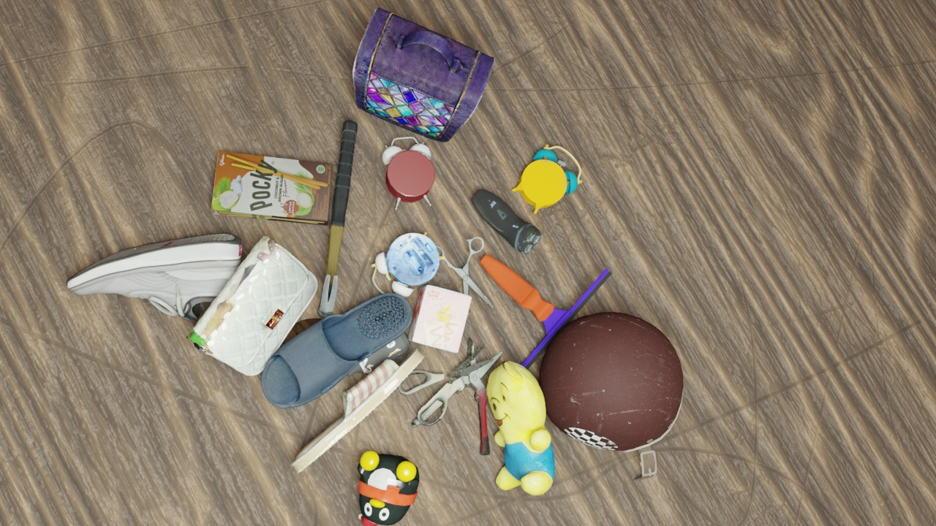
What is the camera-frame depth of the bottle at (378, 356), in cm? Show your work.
Edge pixels: (355, 371), (408, 339)
Physical size across the view ~ 10.1 cm
Size in the image = sqrt((408 - 355)**2 + (371 - 339)**2) = 62 px
Focal length ~ 670 px
Distance = focal length * physical size / size in the image = 670 * 10.1 / 62 = 109.1 cm
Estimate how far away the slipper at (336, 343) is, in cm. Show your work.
Edge pixels: (262, 390), (410, 305)
Physical size across the view ~ 26.3 cm
Size in the image = sqrt((410 - 262)**2 + (390 - 305)**2) = 171 px
Distance = focal length * physical size / size in the image = 670 * 26.3 / 171 = 103.0 cm
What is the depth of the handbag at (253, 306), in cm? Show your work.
Edge pixels: (291, 253), (213, 358)
Physical size across the view ~ 20.0 cm
Size in the image = sqrt((291 - 213)**2 + (358 - 253)**2) = 131 px
Distance = focal length * physical size / size in the image = 670 * 20.0 / 131 = 102.3 cm
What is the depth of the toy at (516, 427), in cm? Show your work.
Edge pixels: (514, 362), (527, 493)
Physical size across the view ~ 21.0 cm
Size in the image = sqrt((527 - 514)**2 + (493 - 362)**2) = 132 px
Distance = focal length * physical size / size in the image = 670 * 21.0 / 132 = 106.6 cm
